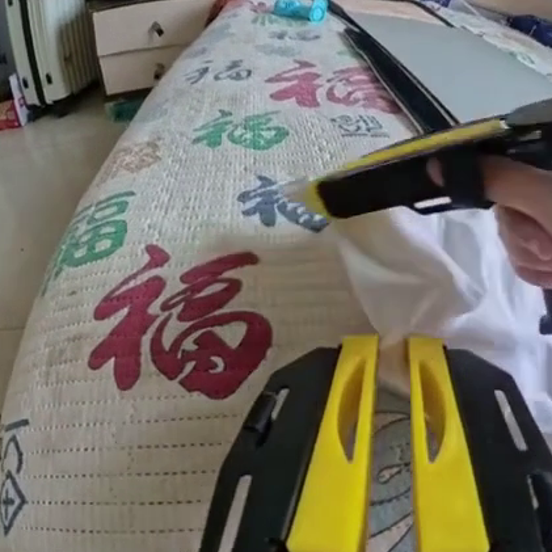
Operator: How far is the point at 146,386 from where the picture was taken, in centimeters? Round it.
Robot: about 30 cm
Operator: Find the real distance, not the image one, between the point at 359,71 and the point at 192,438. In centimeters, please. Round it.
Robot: about 87 cm
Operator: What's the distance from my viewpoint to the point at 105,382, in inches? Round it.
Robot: about 12 in
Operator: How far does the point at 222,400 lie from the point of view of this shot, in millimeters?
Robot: about 286 mm
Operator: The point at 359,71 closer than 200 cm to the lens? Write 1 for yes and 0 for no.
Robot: 1
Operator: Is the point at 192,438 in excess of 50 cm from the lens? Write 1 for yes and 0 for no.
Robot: 0
